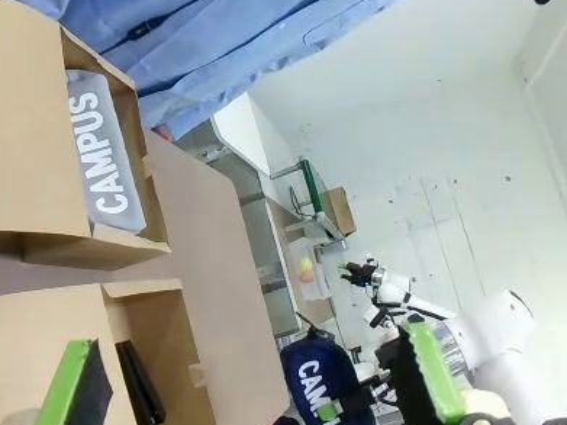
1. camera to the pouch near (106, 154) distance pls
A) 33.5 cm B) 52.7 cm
B)
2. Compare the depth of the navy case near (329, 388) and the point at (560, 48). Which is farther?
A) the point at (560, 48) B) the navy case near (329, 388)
A)
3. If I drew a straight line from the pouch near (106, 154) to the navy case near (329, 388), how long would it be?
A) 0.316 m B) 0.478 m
B)
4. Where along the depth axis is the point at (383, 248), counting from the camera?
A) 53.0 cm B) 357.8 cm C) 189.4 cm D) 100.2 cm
B)
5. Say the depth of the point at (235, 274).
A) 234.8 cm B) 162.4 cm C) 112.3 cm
C)
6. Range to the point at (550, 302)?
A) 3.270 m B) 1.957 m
A)
